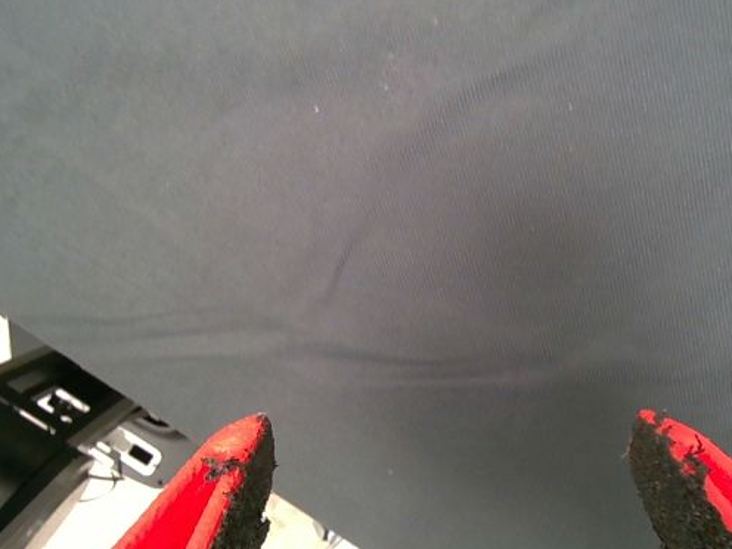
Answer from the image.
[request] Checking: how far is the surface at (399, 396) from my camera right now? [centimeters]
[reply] About 20.3 cm from the camera.
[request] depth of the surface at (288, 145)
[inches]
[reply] I'd estimate 7.2 in.
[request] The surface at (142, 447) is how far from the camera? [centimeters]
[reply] I'd say 97.1 cm.
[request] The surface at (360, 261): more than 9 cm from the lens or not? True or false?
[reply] True.
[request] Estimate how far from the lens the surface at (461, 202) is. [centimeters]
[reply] It's roughly 17.9 cm from the lens.
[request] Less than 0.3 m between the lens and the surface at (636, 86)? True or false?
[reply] True.
